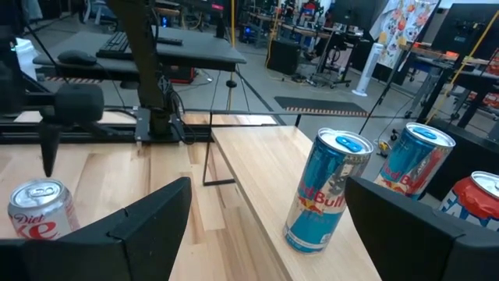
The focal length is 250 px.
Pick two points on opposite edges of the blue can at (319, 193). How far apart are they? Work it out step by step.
Physical size: about 14.0 cm
Opposite edges: (294, 248), (349, 133)
Apparent size = sqrt((349 - 294)^2 + (248 - 133)^2) = 127 px
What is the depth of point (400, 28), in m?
4.517
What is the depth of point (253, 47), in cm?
588.4
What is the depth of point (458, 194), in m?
0.242
